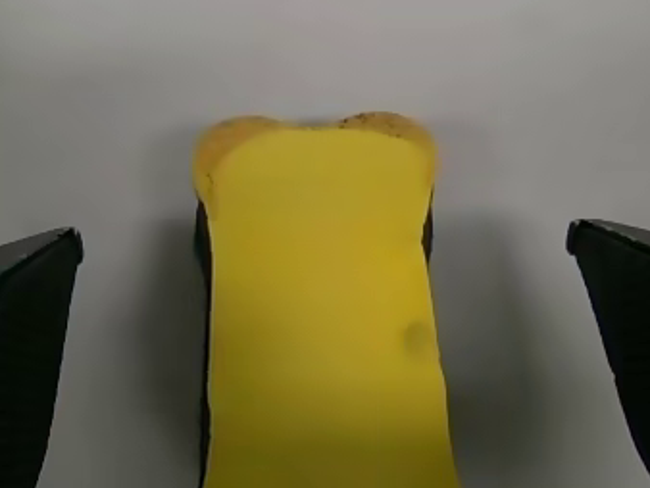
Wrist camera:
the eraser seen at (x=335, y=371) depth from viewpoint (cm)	9.7
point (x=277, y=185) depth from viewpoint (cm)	11.1
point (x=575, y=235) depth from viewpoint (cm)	10.8
